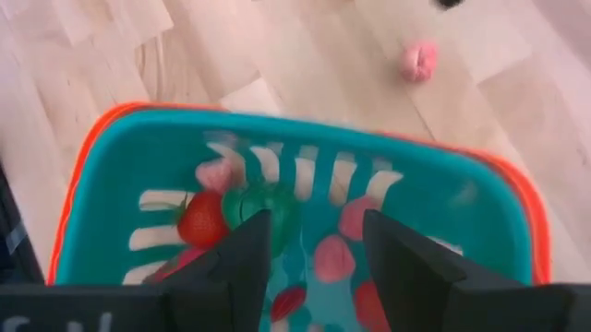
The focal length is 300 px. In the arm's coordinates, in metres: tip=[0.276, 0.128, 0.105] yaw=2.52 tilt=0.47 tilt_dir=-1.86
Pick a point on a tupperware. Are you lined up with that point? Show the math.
Tupperware: at (121, 138)
Going straight down, the gripper lands at: (333, 204)
Offset right in the picture ≈ -0.105 m
Offset up in the picture ≈ 0.037 m
Picture right, in the arm's axes = (cos(yaw), sin(yaw)) = (cos(2.52), sin(2.52)) = (-0.813, 0.582)
Picture up, in the arm's axes = (-sin(yaw), cos(yaw)) = (-0.582, -0.813)
Move = offset right × picture right + offset up × picture up = -0.105 × (-0.813, 0.582) + 0.037 × (-0.582, -0.813) = (0.064, -0.091) m
Target = tip + move = (0.276, 0.128) + (0.064, -0.091) = (0.340, 0.037) m
Length of the move = √(0.064² + (-0.091)²) = 0.111 m
Lined up (within 0.02 m)? 0.111 ≥ 0.02, so no
